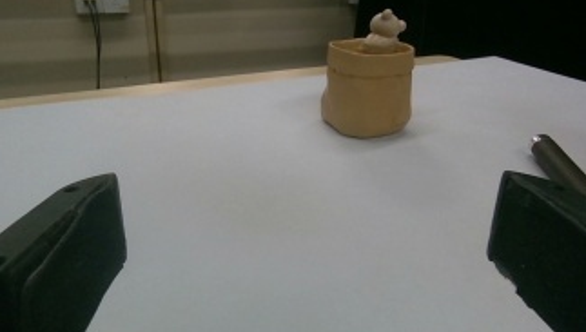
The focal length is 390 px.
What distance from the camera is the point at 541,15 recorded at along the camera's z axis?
1.02 m

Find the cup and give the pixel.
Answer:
[369, 86]

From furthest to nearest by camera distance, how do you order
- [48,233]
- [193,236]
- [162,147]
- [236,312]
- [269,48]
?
1. [269,48]
2. [162,147]
3. [193,236]
4. [236,312]
5. [48,233]

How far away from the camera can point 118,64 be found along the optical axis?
1.41 meters

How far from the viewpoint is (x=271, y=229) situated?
0.24 metres

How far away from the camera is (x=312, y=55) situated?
1.82 m

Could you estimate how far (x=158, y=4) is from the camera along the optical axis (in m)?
1.39

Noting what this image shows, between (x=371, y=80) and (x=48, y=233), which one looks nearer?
(x=48, y=233)

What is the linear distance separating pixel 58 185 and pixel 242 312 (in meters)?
0.17

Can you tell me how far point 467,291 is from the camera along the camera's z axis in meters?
0.21

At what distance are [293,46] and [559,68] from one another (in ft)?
3.38

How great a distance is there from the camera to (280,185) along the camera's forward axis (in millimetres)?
284

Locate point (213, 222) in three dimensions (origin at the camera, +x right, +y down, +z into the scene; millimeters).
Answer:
(-50, 35, 242)

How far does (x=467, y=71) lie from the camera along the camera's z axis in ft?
1.96

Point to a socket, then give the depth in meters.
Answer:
(100, 0), 1.267 meters

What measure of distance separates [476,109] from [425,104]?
2.16 inches

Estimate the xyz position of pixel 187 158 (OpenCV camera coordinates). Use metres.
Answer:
(-0.084, -0.006, 0.307)

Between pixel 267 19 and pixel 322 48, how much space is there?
314mm

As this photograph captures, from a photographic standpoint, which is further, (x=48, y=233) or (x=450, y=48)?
(x=450, y=48)
